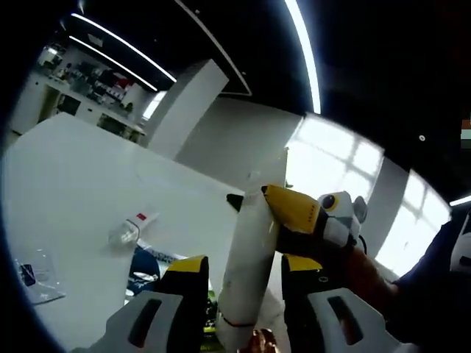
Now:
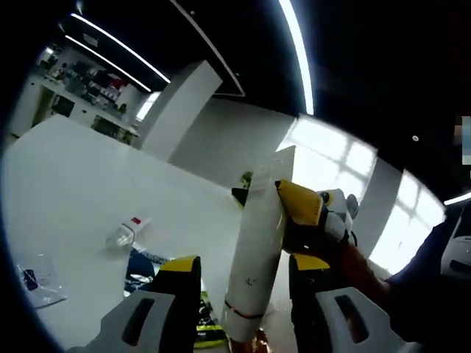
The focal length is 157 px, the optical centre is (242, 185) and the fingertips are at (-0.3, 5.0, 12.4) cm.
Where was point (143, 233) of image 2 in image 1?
[147, 230]
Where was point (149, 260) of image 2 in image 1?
[154, 258]
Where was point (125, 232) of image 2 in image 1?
[129, 228]
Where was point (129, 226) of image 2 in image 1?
[133, 222]
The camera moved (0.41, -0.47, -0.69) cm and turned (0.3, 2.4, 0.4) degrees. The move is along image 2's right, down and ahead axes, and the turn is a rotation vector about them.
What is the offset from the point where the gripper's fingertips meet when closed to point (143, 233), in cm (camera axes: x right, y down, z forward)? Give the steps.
Match in image 1: (147, 230)
Lens distortion: too large to triangulate
Depth ≈ 22.8 cm
Right of the camera ≈ -17.7 cm
Down from the camera ≈ 8.5 cm
From the fingertips = (right, down, depth) - fingertips = (-17.7, 8.5, 22.8) - (-0.3, 5.0, 12.4) = (-17.4, 3.5, 10.4) cm
Is that point where the fingertips would close? no
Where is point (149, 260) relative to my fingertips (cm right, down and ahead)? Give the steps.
Match in image 1: (154, 258)
Lens distortion: too large to triangulate
Depth ≈ 17.9 cm
Right of the camera ≈ -13.5 cm
Down from the camera ≈ 10.9 cm
From the fingertips = (right, down, depth) - fingertips = (-13.5, 10.9, 17.9) - (-0.3, 5.0, 12.4) = (-13.2, 5.9, 5.5) cm
Is that point where the fingertips would close? no
